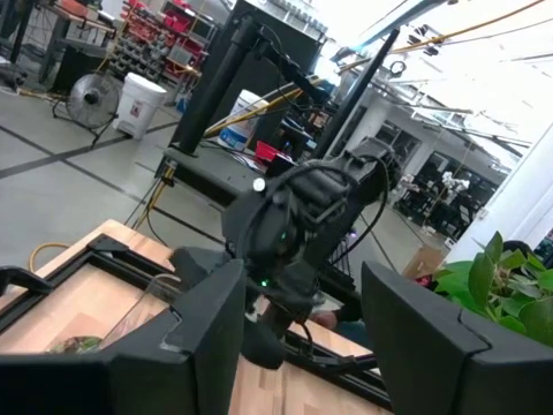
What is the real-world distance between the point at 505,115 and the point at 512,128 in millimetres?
180

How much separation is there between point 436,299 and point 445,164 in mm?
5453

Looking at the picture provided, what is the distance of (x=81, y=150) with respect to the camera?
122.00 inches

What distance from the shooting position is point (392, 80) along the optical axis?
4969mm

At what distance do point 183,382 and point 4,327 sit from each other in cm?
54.3

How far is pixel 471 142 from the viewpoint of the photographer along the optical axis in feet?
15.907

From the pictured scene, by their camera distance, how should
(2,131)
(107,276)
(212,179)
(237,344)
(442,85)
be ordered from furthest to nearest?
(442,85)
(2,131)
(212,179)
(107,276)
(237,344)

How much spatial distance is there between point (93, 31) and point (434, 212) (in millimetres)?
4683

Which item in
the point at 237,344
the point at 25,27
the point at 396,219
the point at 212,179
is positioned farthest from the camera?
the point at 396,219

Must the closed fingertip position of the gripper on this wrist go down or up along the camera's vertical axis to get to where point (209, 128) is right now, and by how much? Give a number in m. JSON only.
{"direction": "up", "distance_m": 0.282}

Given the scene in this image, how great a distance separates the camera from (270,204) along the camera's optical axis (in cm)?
36.3

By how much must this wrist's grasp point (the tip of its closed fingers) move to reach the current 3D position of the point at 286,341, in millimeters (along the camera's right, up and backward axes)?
(11, -249, -637)

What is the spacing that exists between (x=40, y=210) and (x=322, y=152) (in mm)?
1863

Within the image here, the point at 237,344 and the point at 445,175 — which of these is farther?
the point at 445,175

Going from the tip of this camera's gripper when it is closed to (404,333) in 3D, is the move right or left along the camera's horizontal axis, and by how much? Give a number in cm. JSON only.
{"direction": "right", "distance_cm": 1.9}

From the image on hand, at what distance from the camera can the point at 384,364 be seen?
88 mm

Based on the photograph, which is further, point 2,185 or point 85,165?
point 85,165

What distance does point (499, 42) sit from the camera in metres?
4.428

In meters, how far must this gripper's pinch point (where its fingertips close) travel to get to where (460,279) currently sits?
0.276

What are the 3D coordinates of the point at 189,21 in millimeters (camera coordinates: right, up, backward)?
(-1065, 2273, -4538)

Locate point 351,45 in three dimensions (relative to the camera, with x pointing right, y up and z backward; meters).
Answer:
(0.959, 2.062, -4.778)

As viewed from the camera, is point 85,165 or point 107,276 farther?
point 85,165

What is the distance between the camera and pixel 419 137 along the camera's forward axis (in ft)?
16.617

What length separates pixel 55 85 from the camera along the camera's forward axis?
11.860ft

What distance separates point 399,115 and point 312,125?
1.870 metres

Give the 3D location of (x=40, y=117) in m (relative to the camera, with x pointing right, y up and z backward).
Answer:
(-2.099, 0.805, -3.264)

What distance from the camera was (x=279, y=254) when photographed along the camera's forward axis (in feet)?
1.214
